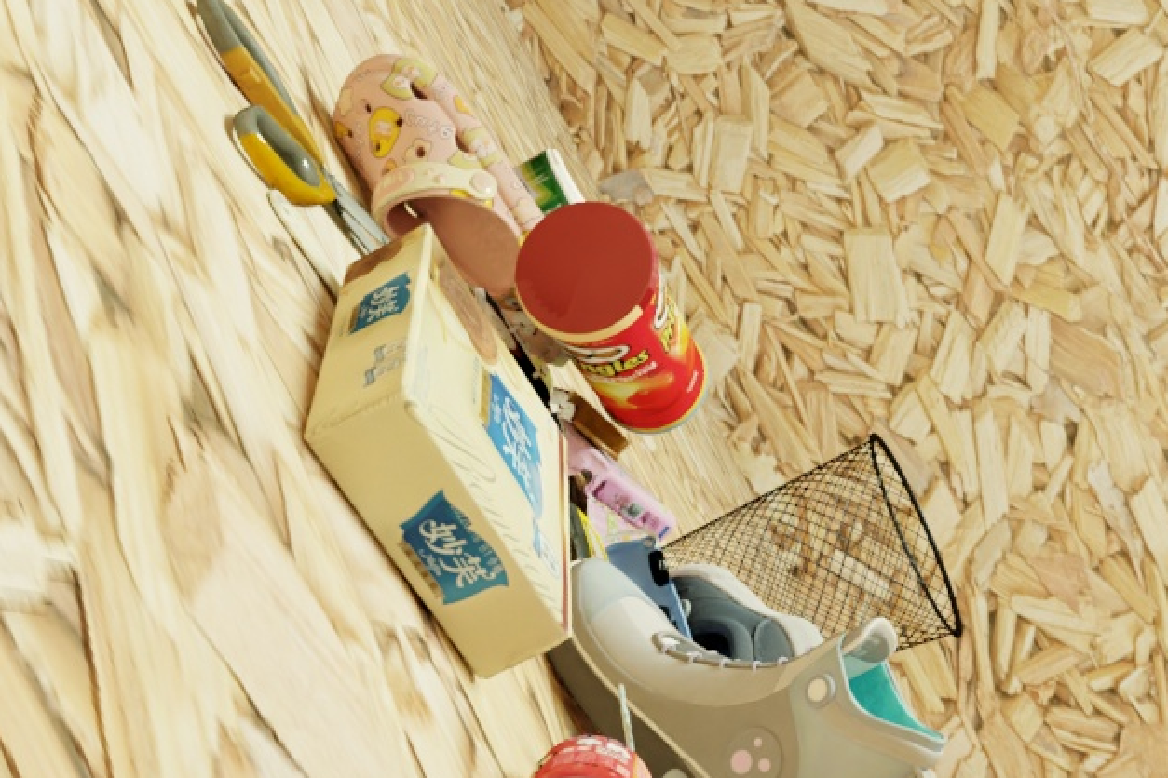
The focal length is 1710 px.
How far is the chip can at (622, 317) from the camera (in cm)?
110.2
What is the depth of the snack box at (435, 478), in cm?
85.6
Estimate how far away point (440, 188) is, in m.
1.062
